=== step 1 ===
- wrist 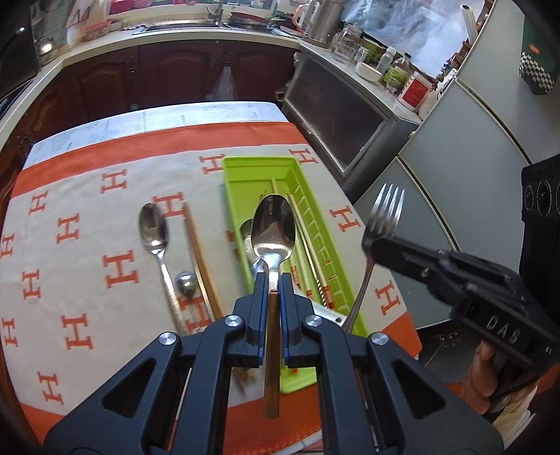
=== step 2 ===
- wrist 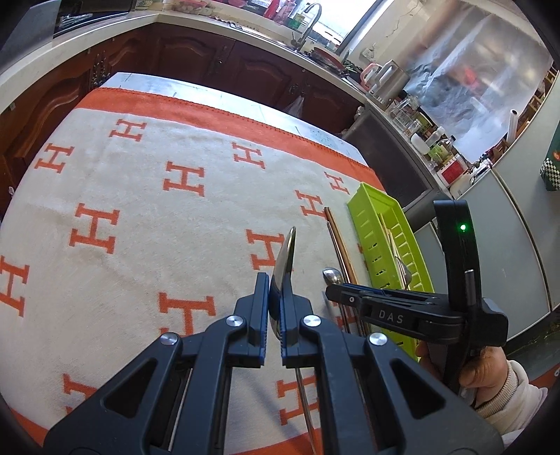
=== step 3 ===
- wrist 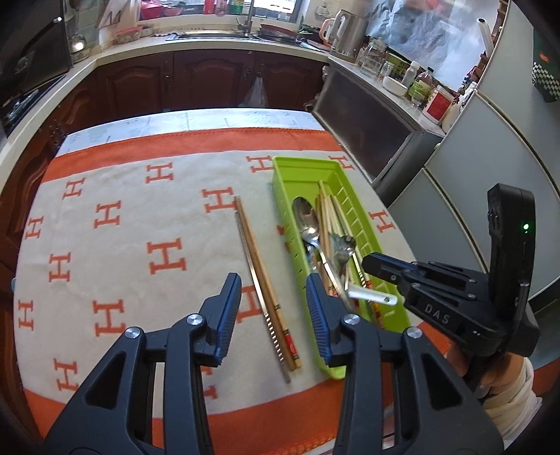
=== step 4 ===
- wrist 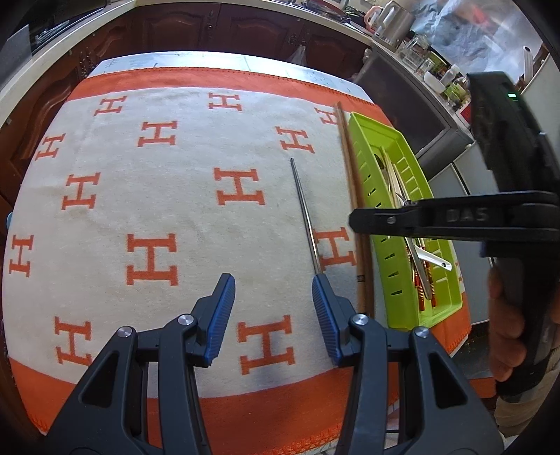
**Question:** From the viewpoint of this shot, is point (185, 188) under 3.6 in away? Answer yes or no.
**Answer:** No

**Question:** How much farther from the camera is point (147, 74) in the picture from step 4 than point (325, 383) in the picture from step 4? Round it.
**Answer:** 4 in

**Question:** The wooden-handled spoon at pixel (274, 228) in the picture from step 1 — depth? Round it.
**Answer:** 5 in

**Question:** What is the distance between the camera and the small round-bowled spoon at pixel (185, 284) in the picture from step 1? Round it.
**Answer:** 9 in

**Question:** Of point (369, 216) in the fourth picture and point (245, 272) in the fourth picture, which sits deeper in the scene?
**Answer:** Point (245, 272) in the fourth picture

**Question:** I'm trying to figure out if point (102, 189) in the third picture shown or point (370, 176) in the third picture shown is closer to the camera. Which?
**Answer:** Point (102, 189) in the third picture shown

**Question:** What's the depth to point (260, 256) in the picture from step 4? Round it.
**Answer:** 7 in

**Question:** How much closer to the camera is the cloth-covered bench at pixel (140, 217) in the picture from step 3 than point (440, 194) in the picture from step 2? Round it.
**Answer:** 15 in

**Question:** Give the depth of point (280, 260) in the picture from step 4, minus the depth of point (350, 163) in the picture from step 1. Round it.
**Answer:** -22 in

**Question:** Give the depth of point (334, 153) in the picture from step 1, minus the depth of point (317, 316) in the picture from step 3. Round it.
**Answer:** 29 in

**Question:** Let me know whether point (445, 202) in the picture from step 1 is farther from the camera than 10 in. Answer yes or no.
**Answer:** Yes

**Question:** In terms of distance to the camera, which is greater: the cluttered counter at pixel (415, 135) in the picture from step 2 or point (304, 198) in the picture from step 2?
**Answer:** The cluttered counter at pixel (415, 135) in the picture from step 2

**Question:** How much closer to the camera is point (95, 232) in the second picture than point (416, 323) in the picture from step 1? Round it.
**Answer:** 18 in

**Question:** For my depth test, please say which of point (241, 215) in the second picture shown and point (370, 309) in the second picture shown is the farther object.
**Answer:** Point (241, 215) in the second picture shown

